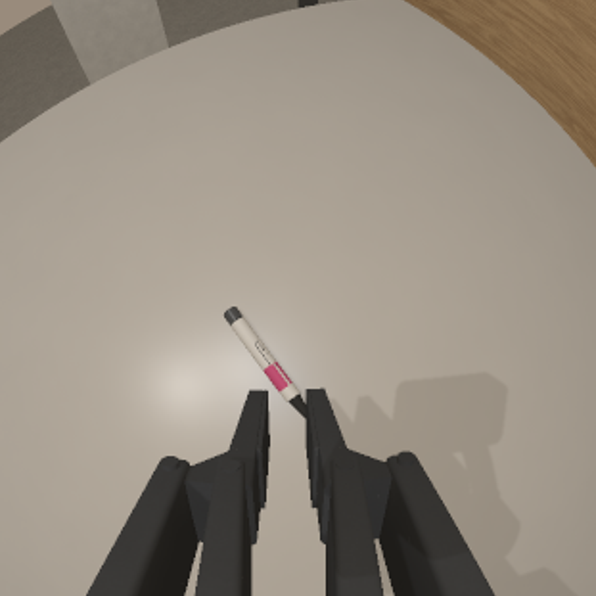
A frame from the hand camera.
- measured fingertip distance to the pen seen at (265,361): 9.1 centimetres
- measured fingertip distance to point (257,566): 15.0 centimetres
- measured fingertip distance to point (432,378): 14.2 centimetres
